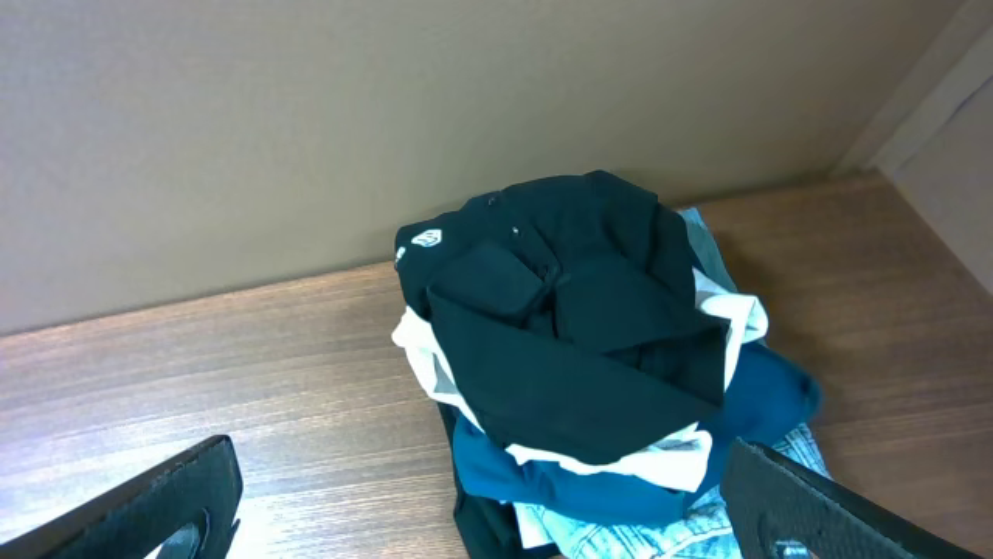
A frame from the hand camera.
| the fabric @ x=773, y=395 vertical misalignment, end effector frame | down by 152 mm |
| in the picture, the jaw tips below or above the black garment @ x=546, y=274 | below |
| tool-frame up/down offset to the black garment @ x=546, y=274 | down by 67 mm |
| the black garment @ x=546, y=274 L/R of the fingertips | right |
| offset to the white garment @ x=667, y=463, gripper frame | right by 104 mm / down by 152 mm / forward by 154 mm |
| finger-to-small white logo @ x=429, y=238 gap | 288 mm |
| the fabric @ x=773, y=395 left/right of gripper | right |
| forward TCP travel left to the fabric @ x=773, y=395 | 218 mm |
